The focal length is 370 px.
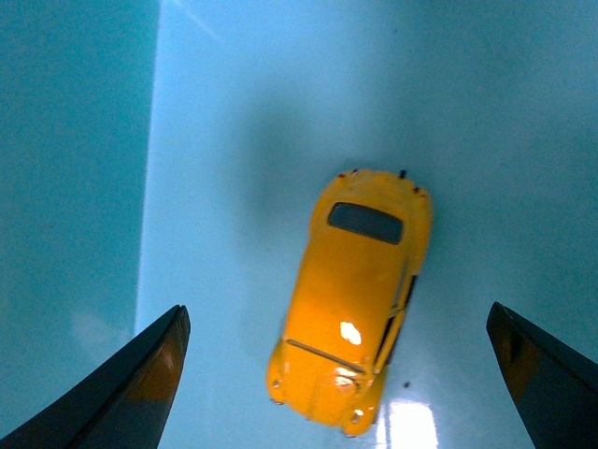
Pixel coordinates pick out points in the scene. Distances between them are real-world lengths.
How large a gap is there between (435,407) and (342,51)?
15.6 cm

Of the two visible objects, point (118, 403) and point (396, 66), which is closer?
point (118, 403)

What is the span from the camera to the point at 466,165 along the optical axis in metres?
0.148

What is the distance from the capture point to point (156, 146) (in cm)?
19.7

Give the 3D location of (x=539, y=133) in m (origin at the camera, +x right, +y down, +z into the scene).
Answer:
(0.091, -0.037, 0.140)

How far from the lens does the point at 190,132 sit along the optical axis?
19.1 centimetres

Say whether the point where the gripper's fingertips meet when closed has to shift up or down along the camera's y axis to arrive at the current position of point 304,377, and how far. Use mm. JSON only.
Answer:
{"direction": "down", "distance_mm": 32}

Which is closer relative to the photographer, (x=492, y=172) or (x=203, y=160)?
(x=492, y=172)

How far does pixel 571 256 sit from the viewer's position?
136 millimetres

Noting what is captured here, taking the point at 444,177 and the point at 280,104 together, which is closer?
the point at 444,177

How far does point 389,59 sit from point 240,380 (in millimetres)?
161

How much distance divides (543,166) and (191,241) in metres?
0.159

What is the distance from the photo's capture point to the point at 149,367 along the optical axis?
78mm

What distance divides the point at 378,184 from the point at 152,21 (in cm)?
14.9

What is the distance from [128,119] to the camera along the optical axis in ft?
0.602

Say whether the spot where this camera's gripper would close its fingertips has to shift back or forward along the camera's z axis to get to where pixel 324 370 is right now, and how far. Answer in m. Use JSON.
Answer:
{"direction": "forward", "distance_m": 0.027}

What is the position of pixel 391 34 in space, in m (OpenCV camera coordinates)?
(0.039, -0.083, 0.157)

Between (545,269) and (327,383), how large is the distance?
0.091 metres

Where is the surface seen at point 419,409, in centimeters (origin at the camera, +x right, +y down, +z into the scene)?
(5.0, 7.4, 15.3)

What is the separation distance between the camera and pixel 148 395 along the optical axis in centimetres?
7.9

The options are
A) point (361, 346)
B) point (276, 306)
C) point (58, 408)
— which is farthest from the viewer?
point (276, 306)

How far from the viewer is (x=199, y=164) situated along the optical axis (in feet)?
0.619

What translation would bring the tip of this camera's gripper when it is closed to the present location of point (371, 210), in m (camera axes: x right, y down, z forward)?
(0.016, -0.028, 0.024)

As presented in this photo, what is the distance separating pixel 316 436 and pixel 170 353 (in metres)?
0.109

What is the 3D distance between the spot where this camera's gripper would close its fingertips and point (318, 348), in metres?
0.031

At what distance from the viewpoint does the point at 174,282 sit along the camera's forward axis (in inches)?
7.66

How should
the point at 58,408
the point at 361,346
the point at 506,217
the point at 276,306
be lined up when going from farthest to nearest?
the point at 276,306 → the point at 506,217 → the point at 361,346 → the point at 58,408
